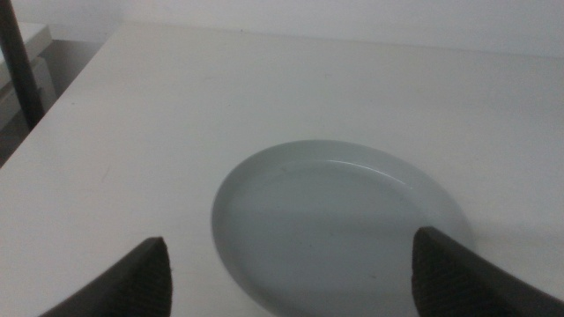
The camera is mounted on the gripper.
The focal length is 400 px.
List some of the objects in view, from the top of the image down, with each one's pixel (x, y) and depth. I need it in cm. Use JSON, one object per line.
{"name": "black metal pole", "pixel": [11, 44], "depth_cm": 36.0}
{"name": "gray oval plate", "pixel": [305, 228], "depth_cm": 29.2}

